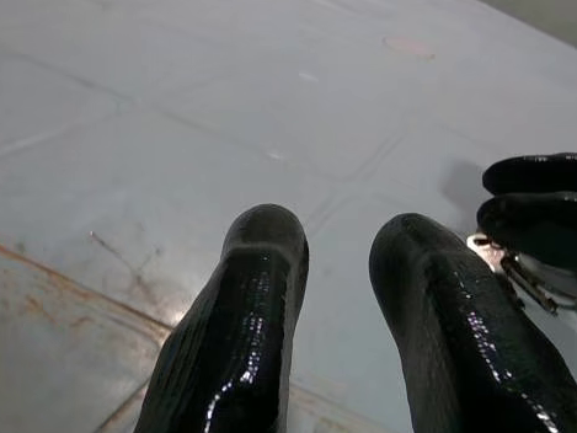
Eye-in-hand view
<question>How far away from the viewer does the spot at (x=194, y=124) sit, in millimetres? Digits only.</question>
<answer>243</answer>
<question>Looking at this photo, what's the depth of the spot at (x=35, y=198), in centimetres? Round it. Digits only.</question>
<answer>18</answer>
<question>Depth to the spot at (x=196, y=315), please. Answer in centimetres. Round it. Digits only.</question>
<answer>7</answer>
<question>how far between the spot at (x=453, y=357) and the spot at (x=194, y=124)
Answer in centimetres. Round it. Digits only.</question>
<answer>20</answer>
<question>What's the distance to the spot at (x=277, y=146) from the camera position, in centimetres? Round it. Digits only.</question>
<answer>24</answer>
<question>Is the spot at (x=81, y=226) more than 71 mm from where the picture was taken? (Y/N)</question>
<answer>Y</answer>
